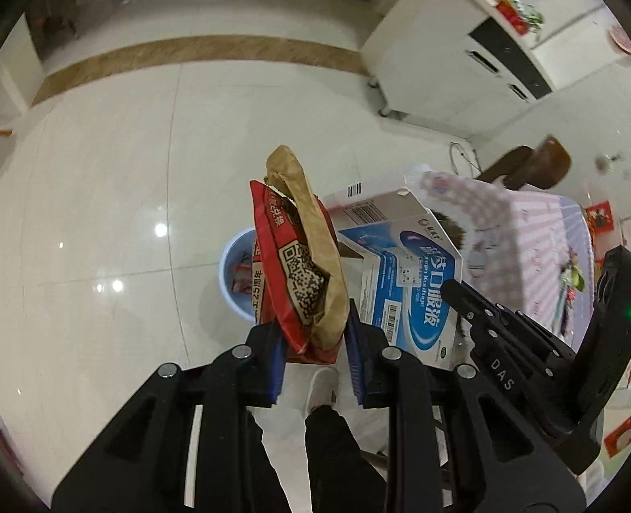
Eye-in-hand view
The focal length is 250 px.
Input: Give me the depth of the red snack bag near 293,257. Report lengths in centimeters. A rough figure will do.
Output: around 11 centimeters
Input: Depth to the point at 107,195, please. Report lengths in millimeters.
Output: around 659 millimeters
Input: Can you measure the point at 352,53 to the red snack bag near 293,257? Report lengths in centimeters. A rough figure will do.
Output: around 169 centimeters
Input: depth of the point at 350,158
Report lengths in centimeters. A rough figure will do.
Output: around 104 centimeters
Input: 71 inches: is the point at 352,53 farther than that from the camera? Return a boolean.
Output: false
